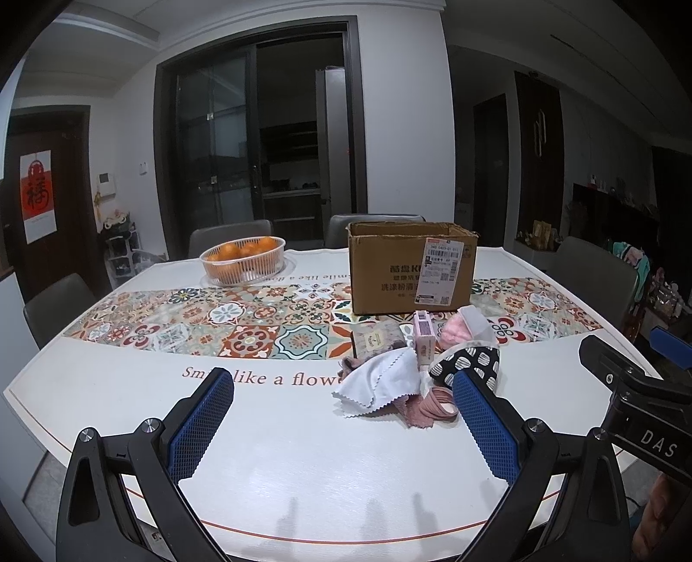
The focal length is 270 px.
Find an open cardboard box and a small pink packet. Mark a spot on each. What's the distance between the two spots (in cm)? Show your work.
Open cardboard box: pixel (411, 268), depth ≈ 45.2 cm
Small pink packet: pixel (424, 341), depth ≈ 34.5 cm
Difference across the image ≈ 10.9 cm
Depth difference = 45.2 - 34.5 = 10.7 cm
Straight-line distance = √(difference across the image² + depth difference²) = √(10.9² + 10.7²) = 15.3 cm
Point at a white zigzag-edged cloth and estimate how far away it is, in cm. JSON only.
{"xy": [383, 382], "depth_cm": 29.4}
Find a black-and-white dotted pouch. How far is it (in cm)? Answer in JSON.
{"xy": [469, 361], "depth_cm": 29.1}
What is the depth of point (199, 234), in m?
0.93
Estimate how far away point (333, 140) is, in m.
1.60
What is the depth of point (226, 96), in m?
1.37
